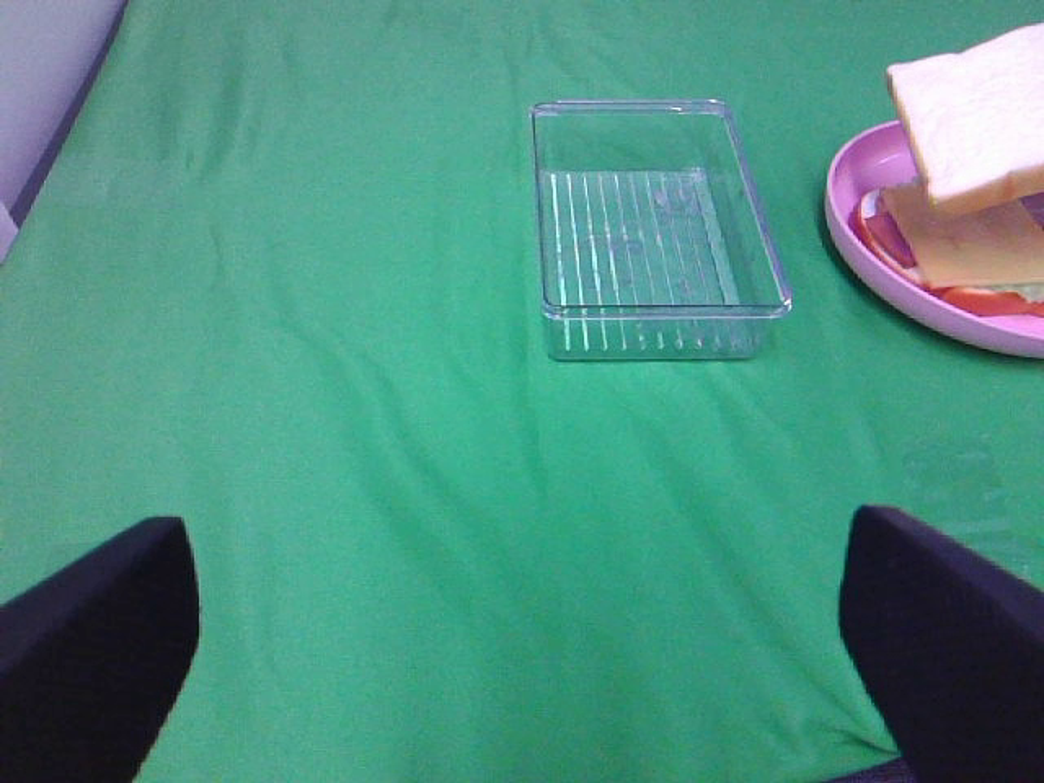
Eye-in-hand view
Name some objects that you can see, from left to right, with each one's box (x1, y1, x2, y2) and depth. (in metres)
1. pink plate: [825, 121, 1044, 359]; 0.563 m
2. bread slice: [887, 23, 1044, 214]; 0.444 m

